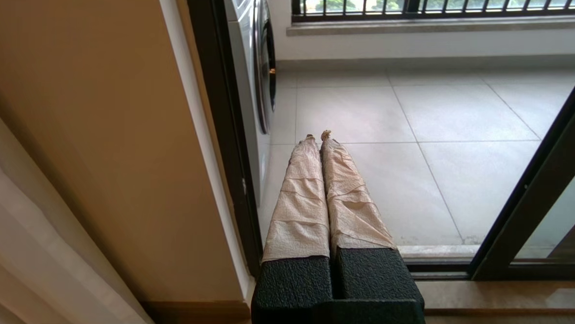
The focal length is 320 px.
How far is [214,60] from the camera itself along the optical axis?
585mm

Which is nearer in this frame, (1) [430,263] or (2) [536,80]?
(1) [430,263]

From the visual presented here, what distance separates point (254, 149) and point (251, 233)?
339 mm

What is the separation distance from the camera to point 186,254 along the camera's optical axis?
2.845 feet

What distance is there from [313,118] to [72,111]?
1.453m

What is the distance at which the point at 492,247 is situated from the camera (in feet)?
2.984

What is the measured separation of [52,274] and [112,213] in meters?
0.172

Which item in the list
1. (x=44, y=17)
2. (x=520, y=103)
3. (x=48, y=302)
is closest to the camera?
(x=44, y=17)

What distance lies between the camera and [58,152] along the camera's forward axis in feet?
2.182

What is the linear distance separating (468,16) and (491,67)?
1.265ft

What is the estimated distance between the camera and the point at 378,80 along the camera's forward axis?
2.177 meters

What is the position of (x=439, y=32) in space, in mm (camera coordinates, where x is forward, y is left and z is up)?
(2167, -1036, 882)

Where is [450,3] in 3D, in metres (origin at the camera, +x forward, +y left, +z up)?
(2.186, -1.123, 1.095)

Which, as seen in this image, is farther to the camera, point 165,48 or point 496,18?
point 496,18

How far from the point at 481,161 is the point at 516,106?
606mm

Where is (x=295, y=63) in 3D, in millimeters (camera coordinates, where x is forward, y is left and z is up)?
(2404, -58, 738)

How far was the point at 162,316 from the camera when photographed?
1098 millimetres

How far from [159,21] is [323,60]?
6.678ft

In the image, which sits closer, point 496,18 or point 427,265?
point 427,265

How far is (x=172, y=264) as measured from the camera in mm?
912

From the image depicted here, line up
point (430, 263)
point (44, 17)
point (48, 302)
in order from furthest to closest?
point (430, 263) > point (48, 302) > point (44, 17)

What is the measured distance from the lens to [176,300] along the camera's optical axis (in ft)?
3.503

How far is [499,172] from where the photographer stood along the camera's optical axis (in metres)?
1.464
